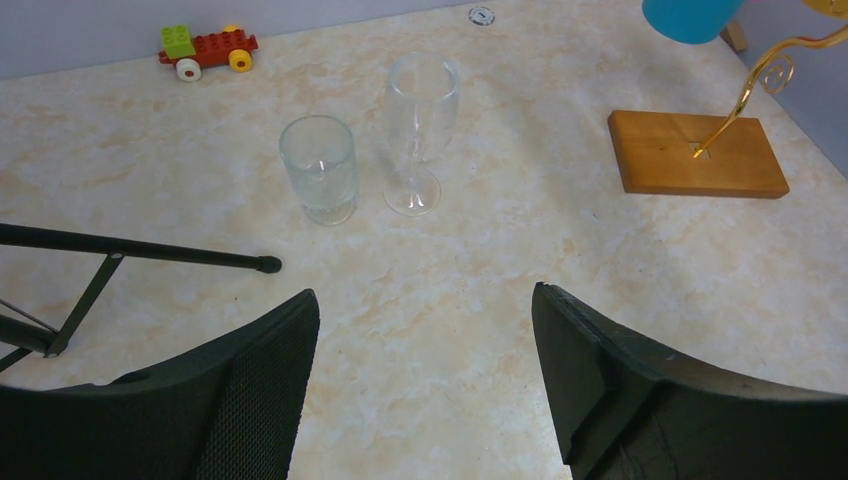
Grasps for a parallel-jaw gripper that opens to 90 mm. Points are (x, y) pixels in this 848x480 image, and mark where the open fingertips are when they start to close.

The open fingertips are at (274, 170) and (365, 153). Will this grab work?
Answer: Yes

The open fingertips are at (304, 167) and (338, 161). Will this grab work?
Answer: No

